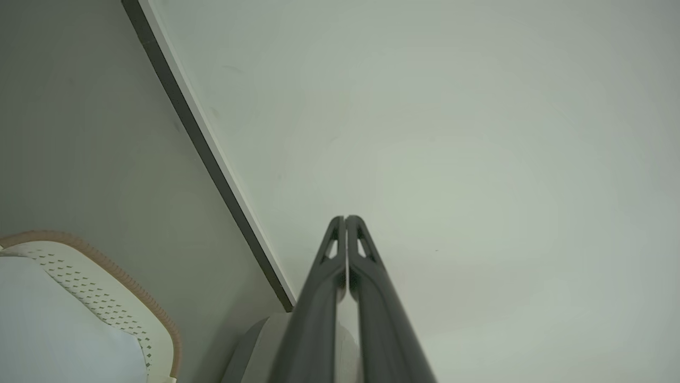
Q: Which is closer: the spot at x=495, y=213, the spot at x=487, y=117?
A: spot at x=487, y=117
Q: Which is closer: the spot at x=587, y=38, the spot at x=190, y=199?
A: spot at x=587, y=38
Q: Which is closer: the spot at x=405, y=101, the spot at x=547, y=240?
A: spot at x=405, y=101
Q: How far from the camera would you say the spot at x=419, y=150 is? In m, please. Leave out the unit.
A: 0.59
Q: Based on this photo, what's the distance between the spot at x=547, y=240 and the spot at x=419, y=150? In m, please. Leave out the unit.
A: 0.44
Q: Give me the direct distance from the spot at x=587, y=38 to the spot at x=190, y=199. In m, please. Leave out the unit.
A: 0.86
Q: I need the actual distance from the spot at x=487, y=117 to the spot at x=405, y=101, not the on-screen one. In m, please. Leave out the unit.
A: 0.17
